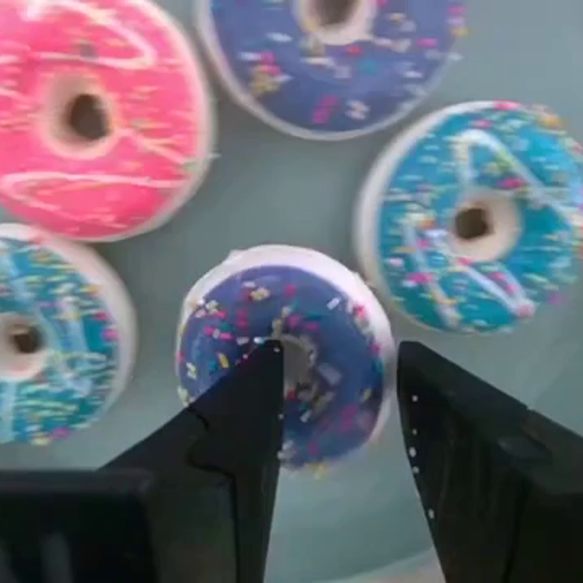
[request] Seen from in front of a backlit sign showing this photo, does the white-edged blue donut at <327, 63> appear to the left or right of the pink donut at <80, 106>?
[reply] Right.
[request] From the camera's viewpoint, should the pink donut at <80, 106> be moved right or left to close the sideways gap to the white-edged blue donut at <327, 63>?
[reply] Right.
